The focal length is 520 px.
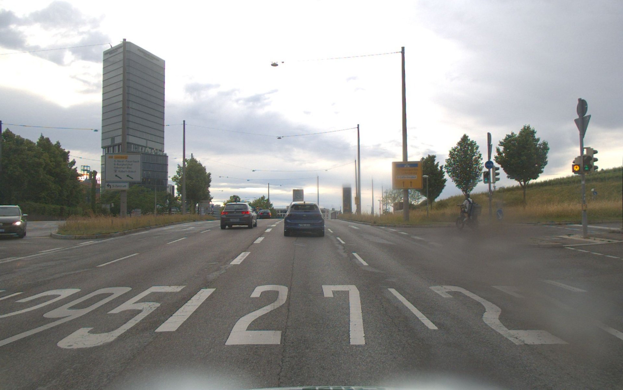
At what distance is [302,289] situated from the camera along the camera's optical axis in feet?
29.6

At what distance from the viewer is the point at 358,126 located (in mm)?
66626

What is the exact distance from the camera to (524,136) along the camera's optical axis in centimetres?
3611

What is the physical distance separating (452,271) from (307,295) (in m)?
4.40

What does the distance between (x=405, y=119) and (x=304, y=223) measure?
1683cm

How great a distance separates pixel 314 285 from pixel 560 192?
3007 inches

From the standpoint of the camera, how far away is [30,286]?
32.5ft

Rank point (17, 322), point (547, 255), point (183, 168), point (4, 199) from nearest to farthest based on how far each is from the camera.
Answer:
point (17, 322) → point (547, 255) → point (4, 199) → point (183, 168)

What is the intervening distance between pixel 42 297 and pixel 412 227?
22123 millimetres

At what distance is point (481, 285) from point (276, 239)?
39.2 ft

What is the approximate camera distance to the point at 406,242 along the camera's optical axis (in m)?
19.1

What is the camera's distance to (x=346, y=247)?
17.2 m

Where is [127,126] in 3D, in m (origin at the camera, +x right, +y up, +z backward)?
(-12.59, 4.13, -34.86)

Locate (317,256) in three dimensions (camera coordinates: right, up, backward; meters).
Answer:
(0.01, -1.70, -14.36)

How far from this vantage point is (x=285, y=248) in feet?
55.3

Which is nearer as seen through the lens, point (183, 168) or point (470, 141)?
point (470, 141)

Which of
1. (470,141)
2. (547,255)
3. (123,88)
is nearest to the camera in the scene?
(547,255)

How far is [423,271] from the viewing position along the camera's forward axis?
11.6m

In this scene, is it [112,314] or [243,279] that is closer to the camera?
[112,314]

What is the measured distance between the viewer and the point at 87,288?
9.64 meters

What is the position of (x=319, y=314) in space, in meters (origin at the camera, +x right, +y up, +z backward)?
(0.04, -1.57, -7.09)

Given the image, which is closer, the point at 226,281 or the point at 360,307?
the point at 360,307

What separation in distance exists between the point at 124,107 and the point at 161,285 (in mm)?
28030
